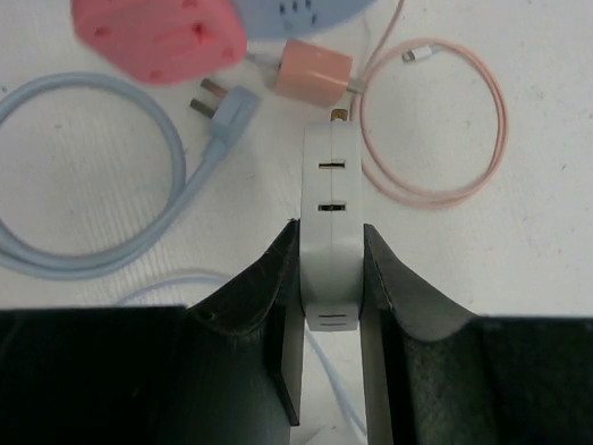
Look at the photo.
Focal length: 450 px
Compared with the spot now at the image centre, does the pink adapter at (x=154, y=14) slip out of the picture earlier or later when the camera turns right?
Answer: Earlier.
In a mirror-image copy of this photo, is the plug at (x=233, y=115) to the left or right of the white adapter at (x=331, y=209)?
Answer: Right.
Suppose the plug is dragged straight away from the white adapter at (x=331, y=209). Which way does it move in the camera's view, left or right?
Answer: Left.
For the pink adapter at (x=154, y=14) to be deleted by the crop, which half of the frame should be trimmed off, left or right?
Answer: Left.
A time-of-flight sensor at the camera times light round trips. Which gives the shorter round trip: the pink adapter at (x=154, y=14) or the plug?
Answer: The pink adapter.
